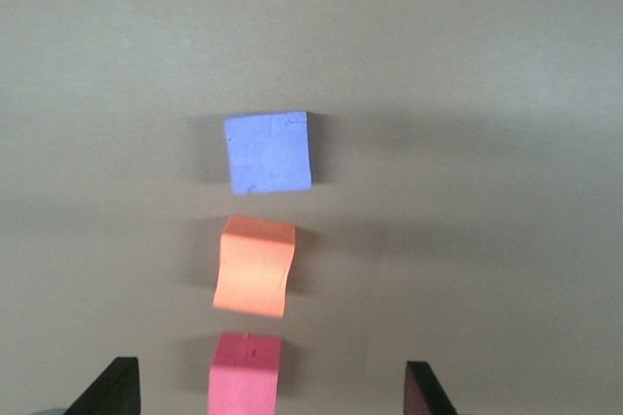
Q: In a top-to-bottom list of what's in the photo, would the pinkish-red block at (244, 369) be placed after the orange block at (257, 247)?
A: yes
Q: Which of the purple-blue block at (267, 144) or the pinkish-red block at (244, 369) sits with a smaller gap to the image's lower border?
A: the pinkish-red block
